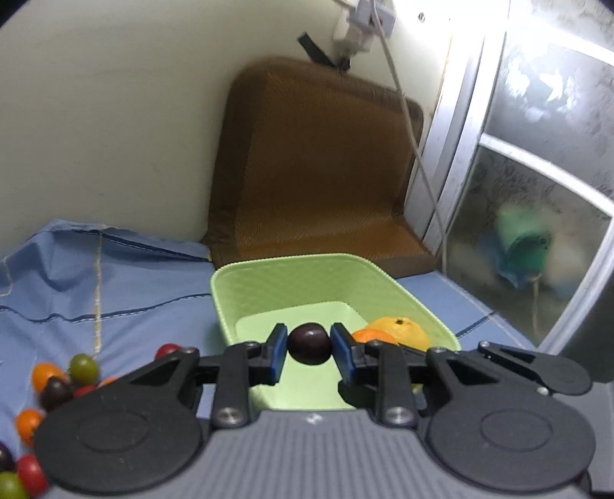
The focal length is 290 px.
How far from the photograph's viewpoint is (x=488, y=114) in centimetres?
42.8

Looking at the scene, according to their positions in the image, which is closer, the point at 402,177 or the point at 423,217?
the point at 402,177

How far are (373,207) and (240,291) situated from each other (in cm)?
33.0

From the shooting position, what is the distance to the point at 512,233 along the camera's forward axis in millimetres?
447

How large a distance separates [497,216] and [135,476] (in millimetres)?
596

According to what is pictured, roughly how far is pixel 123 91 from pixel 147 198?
14.0cm

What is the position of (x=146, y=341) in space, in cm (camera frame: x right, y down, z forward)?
(-14.5, 6.7, 21.0)

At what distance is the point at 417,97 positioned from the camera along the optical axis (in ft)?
1.45

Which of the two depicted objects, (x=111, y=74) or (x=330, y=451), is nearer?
(x=330, y=451)

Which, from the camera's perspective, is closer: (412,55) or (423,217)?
(412,55)

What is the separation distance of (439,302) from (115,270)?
1.339 feet

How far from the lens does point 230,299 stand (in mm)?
248

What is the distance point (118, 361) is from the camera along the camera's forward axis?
0.18 metres

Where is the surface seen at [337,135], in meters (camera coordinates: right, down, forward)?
(0.034, -0.182, 0.377)

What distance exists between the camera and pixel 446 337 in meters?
0.22

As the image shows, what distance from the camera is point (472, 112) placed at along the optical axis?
44.8cm

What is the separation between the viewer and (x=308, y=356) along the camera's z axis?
141 millimetres

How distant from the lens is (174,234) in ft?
1.16

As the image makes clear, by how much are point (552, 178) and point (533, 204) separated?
6.5cm

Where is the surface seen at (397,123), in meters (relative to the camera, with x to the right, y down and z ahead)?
(0.139, -0.234, 0.420)

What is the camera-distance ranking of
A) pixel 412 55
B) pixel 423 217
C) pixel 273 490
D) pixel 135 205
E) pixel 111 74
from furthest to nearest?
pixel 423 217, pixel 412 55, pixel 135 205, pixel 111 74, pixel 273 490

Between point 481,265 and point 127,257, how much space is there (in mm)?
609

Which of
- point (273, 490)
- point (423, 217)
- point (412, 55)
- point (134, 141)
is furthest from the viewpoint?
point (423, 217)
